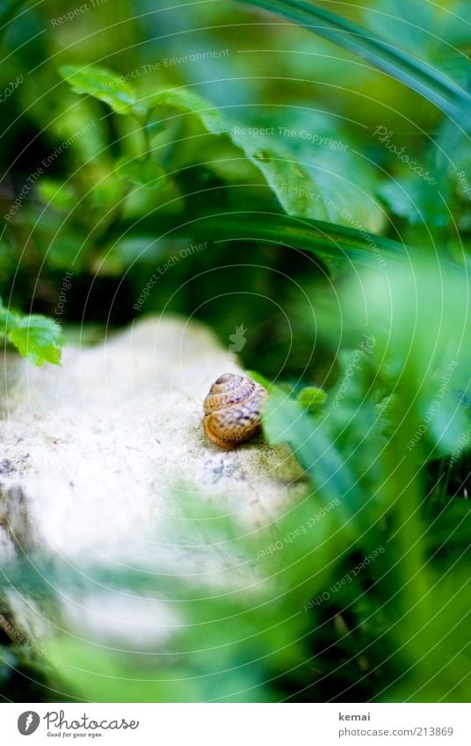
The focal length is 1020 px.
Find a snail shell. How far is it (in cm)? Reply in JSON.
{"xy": [233, 409], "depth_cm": 35.1}
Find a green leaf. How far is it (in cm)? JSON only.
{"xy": [285, 170], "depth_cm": 36.4}
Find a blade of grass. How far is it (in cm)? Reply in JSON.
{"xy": [278, 233], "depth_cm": 35.8}
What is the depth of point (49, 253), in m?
0.39
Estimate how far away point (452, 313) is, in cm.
34.7
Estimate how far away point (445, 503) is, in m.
0.35
